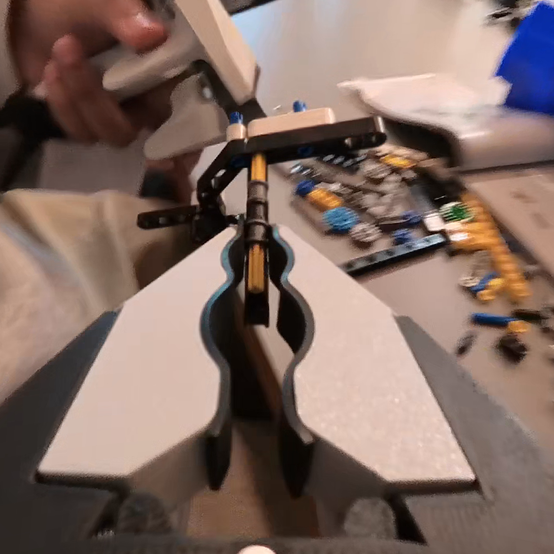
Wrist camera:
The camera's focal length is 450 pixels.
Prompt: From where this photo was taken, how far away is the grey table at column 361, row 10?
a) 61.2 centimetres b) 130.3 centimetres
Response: a)

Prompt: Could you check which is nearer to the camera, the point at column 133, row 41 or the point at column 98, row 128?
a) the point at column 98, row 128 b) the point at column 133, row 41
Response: b)

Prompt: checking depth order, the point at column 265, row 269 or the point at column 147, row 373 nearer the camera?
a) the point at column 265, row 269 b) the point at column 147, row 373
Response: b)

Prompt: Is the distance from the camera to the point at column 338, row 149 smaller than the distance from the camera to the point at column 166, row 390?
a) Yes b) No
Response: b)

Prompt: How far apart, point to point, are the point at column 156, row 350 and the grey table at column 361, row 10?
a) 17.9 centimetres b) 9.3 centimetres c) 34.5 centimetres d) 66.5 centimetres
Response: d)

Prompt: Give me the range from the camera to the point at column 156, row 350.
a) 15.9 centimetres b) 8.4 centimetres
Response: b)

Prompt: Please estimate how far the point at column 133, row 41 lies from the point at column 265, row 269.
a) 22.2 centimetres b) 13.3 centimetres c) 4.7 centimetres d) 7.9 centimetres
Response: b)

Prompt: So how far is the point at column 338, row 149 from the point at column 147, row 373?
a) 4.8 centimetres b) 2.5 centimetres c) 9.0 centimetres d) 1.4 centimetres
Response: c)

